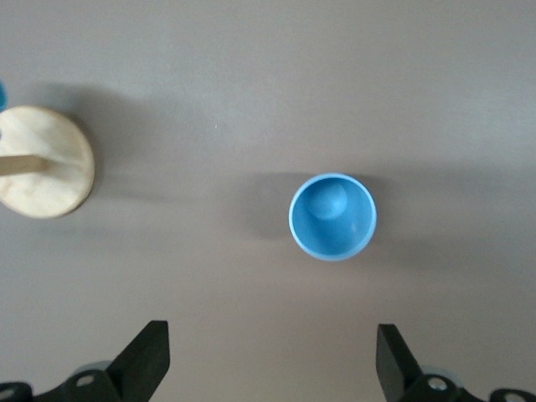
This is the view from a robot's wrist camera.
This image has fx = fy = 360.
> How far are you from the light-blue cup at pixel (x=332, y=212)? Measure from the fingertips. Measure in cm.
27.0
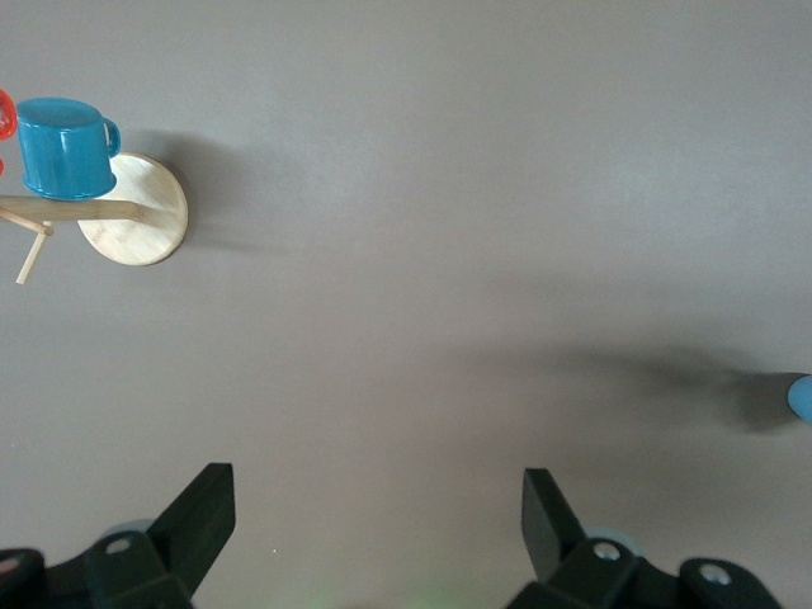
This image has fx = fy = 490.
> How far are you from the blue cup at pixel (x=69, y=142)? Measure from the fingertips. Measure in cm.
44.4
